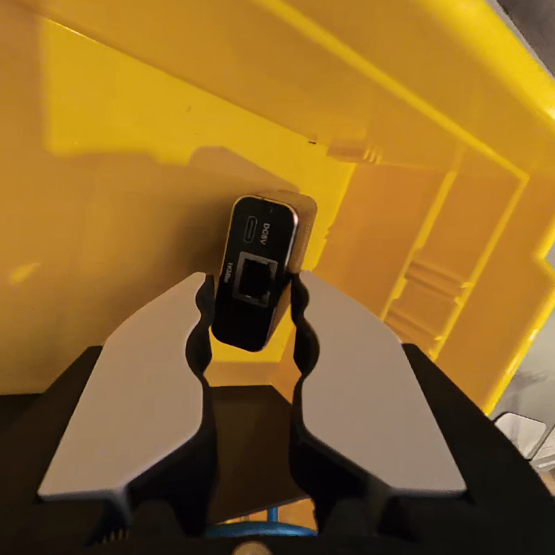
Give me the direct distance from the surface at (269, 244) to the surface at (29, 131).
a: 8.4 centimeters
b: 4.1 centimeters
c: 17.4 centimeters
a
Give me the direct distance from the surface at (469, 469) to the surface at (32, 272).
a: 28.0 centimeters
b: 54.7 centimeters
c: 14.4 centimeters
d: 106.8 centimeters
c
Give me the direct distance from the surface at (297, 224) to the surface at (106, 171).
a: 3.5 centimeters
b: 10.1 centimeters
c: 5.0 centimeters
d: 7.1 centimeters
d
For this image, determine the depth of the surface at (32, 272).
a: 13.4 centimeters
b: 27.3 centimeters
a
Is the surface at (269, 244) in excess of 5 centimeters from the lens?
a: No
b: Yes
b
